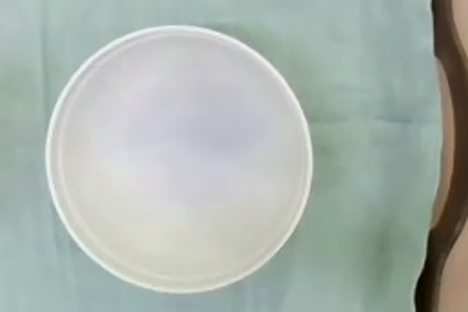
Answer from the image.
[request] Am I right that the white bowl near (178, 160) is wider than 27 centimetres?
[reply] No
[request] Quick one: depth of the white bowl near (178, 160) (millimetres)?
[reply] ~313 millimetres
